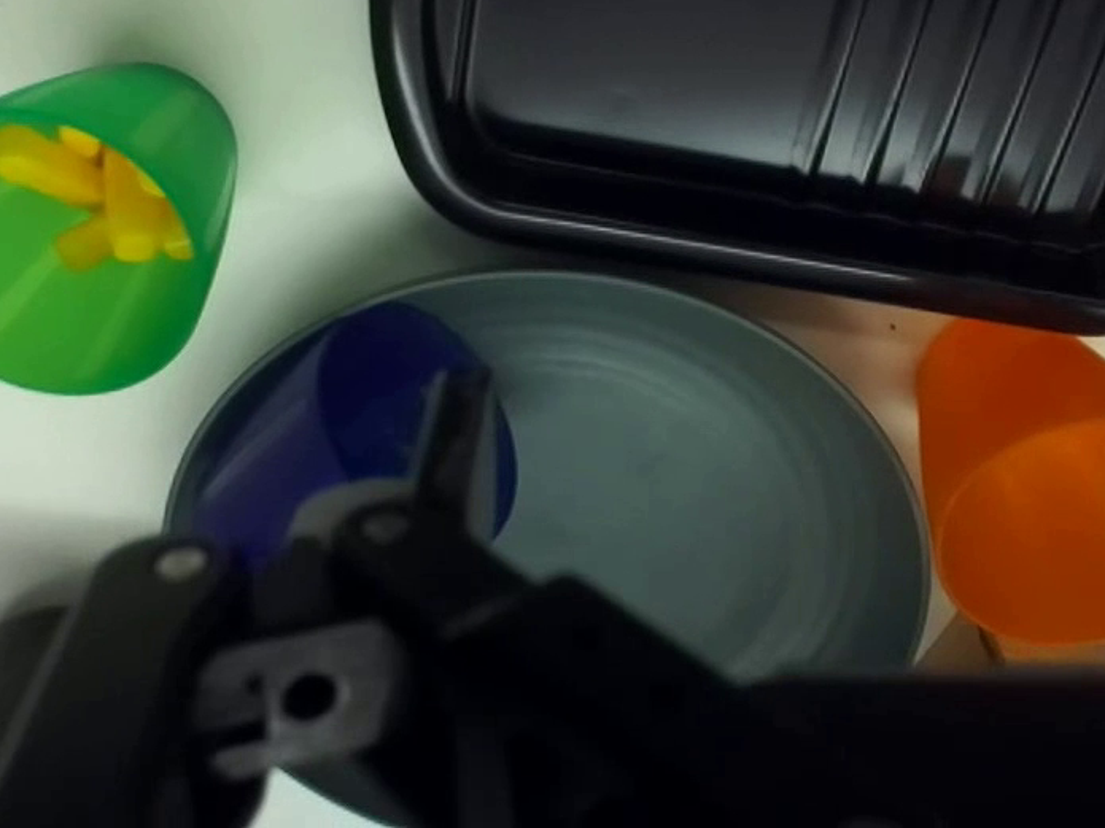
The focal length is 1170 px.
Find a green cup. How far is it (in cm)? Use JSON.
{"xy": [67, 329], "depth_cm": 31.6}
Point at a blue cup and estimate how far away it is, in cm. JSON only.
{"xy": [321, 436], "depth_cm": 30.8}
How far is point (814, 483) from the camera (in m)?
0.391
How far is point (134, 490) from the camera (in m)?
0.414
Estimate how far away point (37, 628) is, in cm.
42.0
